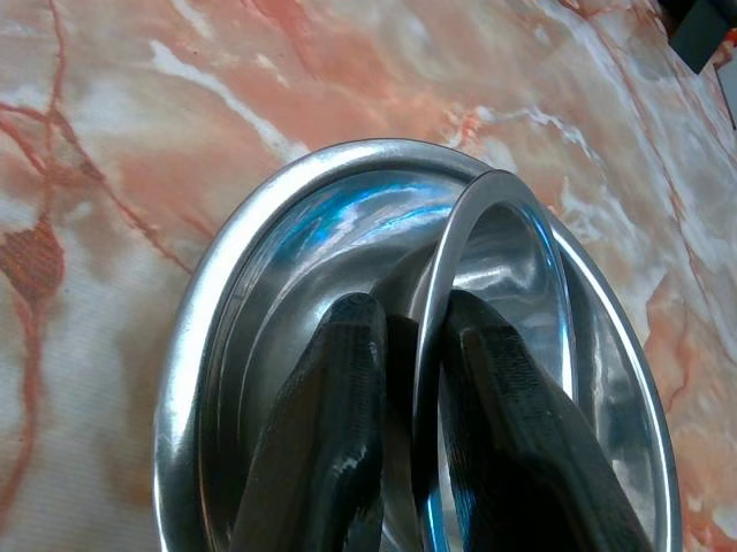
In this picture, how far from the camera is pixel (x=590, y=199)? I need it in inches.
I'd estimate 12.2 in.

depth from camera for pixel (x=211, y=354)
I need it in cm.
11.6 cm, roughly.

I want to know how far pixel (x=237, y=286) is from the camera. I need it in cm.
About 13.3 cm.

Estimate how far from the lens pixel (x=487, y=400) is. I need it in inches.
Its depth is about 2.5 in.

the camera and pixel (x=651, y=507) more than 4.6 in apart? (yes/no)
yes

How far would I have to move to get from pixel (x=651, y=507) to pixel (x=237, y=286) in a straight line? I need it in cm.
It comes to 15.7 cm.

